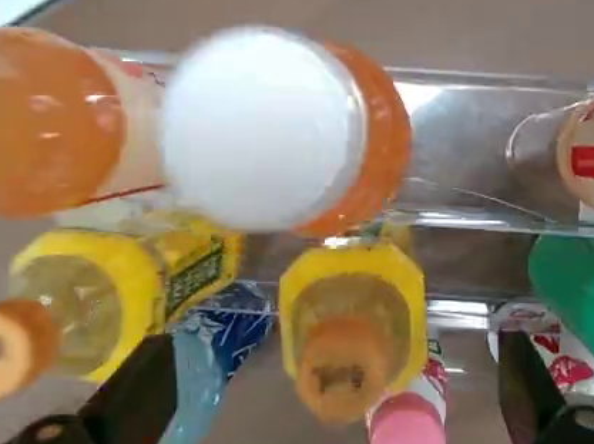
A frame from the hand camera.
Depth to the yellow drink near (346, 332), please.
A: 308mm
B: 174mm
B

